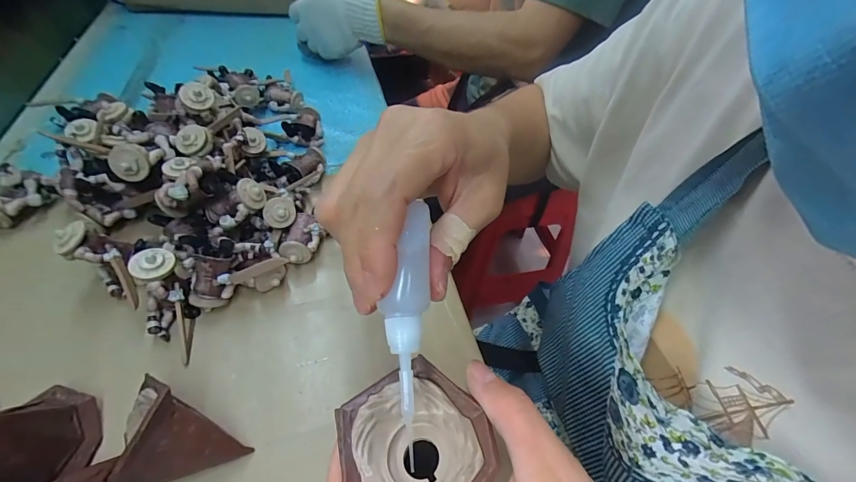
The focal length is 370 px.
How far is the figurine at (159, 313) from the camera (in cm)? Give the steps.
Endpoints: (147, 248), (186, 365)
Physical span ≈ 9.0 cm
Apparent span = √((186 − 147)² + (365 − 248)²) = 123 px
Depth = focal length × physical span / apparent span = 370 × 9.0 / 123 = 27.1 cm
